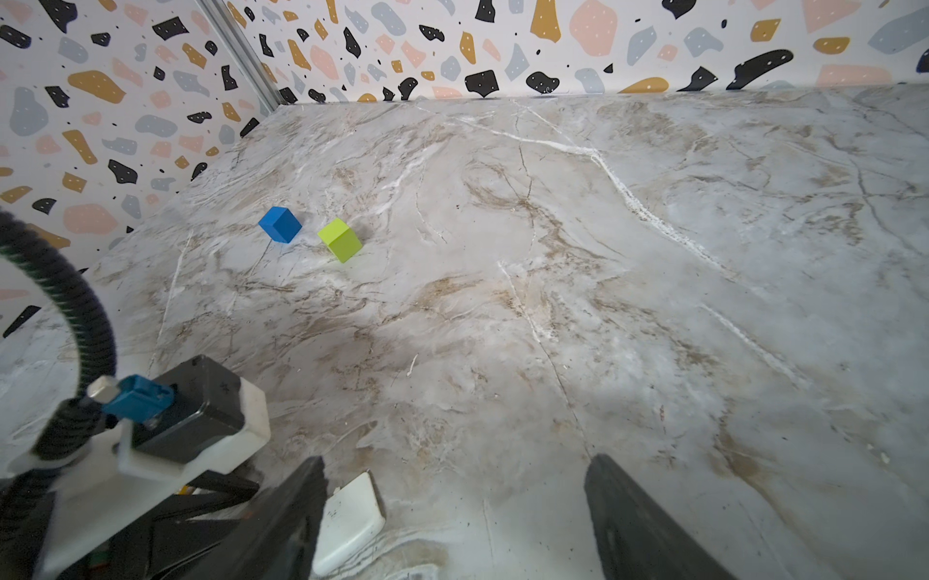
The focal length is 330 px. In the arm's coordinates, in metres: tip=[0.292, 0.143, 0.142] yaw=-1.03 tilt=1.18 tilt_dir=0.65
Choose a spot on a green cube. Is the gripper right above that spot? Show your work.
Green cube: at (337, 234)
Going straight down, the gripper lands at: (510, 527)
Error right in the image ~ -0.153 m
Error up in the image ~ 0.243 m
Image right, in the arm's axes = (cos(yaw), sin(yaw)) = (cos(-1.03), sin(-1.03)) = (0.515, -0.857)
Image up, in the arm's axes = (-sin(yaw), cos(yaw)) = (0.857, 0.515)
Move = error right * image right + error up * image up = -0.153 * (0.515, -0.857) + 0.243 * (0.857, 0.515) = (0.129, 0.256) m
Goal = tip + move = (0.292, 0.143) + (0.129, 0.256) = (0.421, 0.399) m
Distance to move = sqrt(0.129**2 + 0.256**2) = 0.287 m
Lined up (within 0.02 m)? 0.287 >= 0.02, so no
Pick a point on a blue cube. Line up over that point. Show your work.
Blue cube: at (278, 222)
Going straight down, the gripper lands at: (510, 527)
Error right in the image ~ -0.245 m
Error up in the image ~ 0.293 m
Image right, in the arm's axes = (cos(yaw), sin(yaw)) = (cos(-1.03), sin(-1.03)) = (0.515, -0.857)
Image up, in the arm's axes = (-sin(yaw), cos(yaw)) = (0.857, 0.515)
Move = error right * image right + error up * image up = -0.245 * (0.515, -0.857) + 0.293 * (0.857, 0.515) = (0.125, 0.361) m
Goal = tip + move = (0.292, 0.143) + (0.125, 0.361) = (0.417, 0.504) m
Distance to move = sqrt(0.125**2 + 0.361**2) = 0.382 m
Lined up before the move (within 0.02 m)? 0.382 >= 0.02, so no
